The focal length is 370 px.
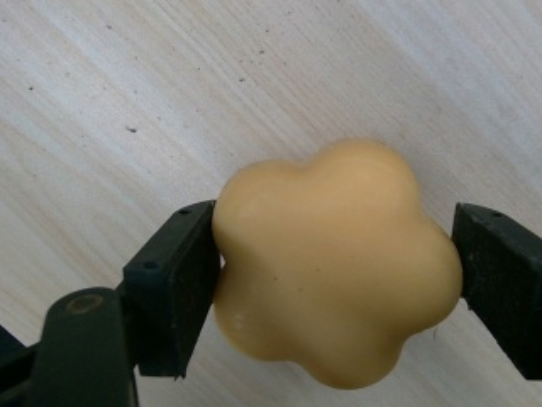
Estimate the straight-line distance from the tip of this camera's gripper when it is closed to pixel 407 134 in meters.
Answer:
0.048

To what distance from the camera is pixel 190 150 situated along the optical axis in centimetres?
14.1

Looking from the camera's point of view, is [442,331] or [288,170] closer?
[288,170]

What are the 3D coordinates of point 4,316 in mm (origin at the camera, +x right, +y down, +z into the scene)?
(-108, 46, 158)

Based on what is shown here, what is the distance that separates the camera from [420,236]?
7.5 cm

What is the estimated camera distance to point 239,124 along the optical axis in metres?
0.138

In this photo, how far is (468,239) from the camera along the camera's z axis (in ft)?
0.275

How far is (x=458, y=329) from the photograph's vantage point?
13.8 centimetres

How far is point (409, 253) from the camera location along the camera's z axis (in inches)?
2.88

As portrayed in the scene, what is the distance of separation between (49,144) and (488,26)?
0.546 ft

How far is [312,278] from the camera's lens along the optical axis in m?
0.074

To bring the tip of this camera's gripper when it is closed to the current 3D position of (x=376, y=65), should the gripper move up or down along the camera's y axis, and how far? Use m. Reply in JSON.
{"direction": "up", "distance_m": 0.056}

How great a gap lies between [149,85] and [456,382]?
0.165 m

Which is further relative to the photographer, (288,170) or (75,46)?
(75,46)

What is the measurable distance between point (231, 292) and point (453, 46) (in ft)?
0.371

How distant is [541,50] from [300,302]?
4.90 inches

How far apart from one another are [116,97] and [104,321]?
102 millimetres

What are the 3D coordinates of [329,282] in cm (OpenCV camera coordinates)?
(1.2, 1.6, 7.4)

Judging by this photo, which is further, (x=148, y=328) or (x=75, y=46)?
(x=75, y=46)

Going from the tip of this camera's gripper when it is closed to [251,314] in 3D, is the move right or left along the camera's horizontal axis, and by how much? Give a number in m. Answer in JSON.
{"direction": "left", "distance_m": 0.023}

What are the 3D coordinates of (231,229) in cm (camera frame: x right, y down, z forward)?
(-0.8, 0.5, 7.7)

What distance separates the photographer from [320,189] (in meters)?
0.074

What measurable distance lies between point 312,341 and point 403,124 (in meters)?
0.088

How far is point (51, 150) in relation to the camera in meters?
0.147

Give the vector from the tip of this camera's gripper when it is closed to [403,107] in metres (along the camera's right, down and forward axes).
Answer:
(0.030, -0.041, 0.018)
